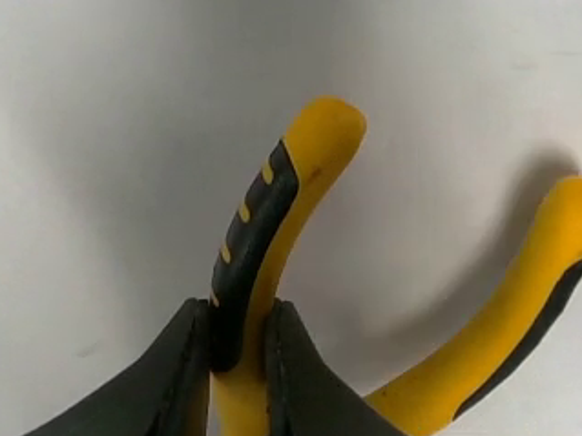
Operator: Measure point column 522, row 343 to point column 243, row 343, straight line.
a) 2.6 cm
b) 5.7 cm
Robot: b) 5.7 cm
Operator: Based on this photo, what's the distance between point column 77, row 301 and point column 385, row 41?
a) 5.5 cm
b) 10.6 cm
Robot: b) 10.6 cm
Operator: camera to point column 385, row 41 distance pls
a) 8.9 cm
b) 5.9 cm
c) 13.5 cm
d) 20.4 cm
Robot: c) 13.5 cm
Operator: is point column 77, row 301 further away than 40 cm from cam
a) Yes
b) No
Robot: b) No
